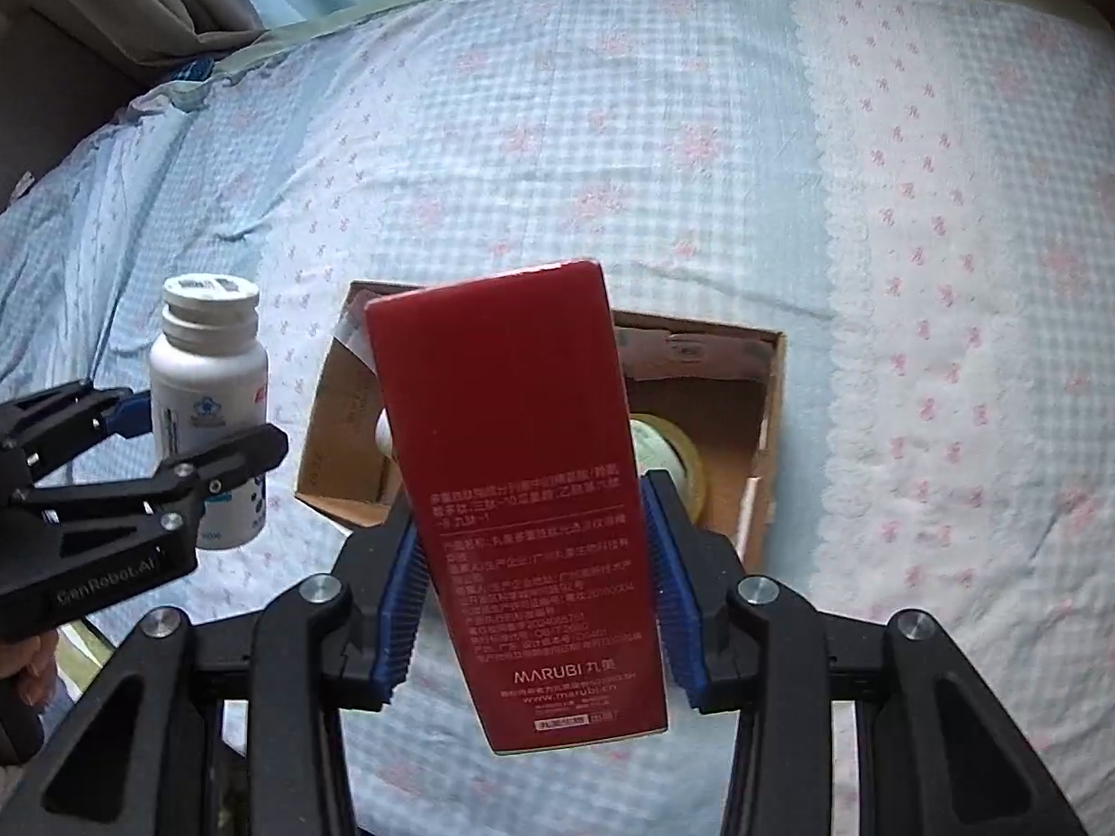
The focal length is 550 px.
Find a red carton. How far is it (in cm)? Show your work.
Pixel: (500, 376)
Edge pixels: (419, 532), (638, 492)
Span in the image = √((638 - 419)² + (532 - 492)²) = 223 px
True span ≈ 3.8 cm
Distance from the camera = focal length · true span / span in the image = 550 · 3.8 / 223 = 9.4 cm
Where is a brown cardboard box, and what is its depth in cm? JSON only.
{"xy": [675, 373], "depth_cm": 37.6}
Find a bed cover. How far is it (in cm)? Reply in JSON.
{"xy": [904, 162], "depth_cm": 36.9}
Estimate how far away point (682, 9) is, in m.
0.492
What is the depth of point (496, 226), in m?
0.485
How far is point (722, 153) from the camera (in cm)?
43.1
